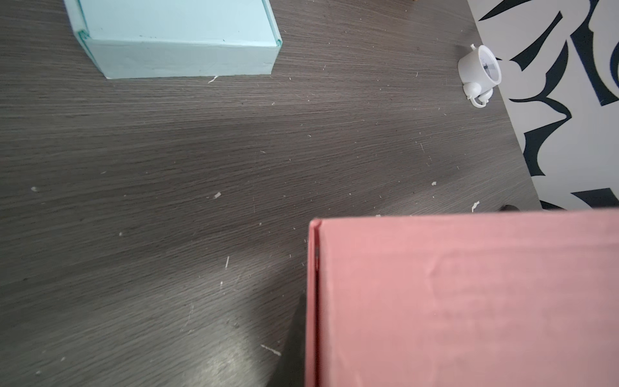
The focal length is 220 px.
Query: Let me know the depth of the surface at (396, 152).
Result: About 32.6 centimeters.
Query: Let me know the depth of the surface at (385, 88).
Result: About 34.6 centimeters.
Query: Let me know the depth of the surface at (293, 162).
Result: About 24.5 centimeters.
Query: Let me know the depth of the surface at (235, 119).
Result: About 22.5 centimeters.
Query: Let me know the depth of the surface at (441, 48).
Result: About 45.7 centimeters.
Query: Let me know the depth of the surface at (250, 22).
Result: About 20.9 centimeters.
